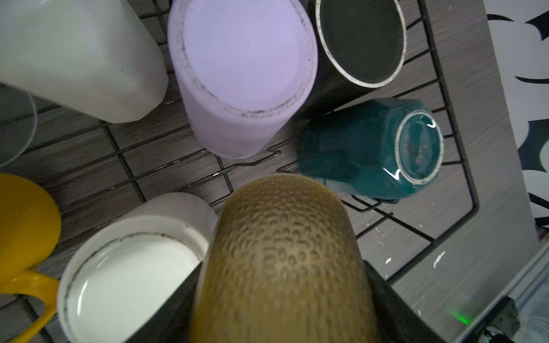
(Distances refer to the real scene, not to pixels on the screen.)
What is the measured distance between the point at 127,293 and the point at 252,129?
104 millimetres

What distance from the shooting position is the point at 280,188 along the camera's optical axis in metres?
0.076

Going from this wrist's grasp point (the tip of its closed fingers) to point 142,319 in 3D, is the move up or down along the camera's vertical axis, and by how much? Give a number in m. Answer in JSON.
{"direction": "down", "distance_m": 0.027}

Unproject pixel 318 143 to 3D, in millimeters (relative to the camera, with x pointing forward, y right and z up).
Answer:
(183, 37, 19)

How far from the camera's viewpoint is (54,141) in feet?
0.525

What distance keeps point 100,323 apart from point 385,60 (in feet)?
0.739

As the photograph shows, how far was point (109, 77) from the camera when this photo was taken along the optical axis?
10.7 centimetres

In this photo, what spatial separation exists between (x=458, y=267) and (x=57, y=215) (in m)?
0.566

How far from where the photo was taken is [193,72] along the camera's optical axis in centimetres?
6.9

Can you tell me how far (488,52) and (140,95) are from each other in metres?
0.592

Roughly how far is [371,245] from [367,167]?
0.699ft

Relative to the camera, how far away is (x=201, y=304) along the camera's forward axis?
0.199 feet

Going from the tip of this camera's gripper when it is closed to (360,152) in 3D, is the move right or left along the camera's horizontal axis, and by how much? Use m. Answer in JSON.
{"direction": "right", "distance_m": 0.056}

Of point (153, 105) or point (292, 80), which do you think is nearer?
point (292, 80)

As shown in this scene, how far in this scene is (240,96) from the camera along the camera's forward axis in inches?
2.85

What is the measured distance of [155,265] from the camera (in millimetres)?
104

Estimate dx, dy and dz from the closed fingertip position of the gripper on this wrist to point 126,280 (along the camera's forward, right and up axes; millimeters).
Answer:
(4, -80, -6)

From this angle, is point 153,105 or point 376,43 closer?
point 376,43

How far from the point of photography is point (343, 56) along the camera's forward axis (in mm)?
122

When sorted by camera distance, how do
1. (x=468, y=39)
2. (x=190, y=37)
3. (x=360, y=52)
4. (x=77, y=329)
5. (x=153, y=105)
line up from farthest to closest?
(x=468, y=39) → (x=153, y=105) → (x=360, y=52) → (x=77, y=329) → (x=190, y=37)

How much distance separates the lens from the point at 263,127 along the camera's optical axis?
0.082m

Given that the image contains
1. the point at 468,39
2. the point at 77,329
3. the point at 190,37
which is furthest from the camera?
the point at 468,39

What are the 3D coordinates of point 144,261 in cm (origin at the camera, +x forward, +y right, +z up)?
(10.2, -7.2, -4.8)

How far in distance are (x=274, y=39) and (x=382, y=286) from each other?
0.100m

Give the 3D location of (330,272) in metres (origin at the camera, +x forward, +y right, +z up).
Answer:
(0.061, 0.016, -0.032)

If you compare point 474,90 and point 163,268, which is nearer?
point 163,268

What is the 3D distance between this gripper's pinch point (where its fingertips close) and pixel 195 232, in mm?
59
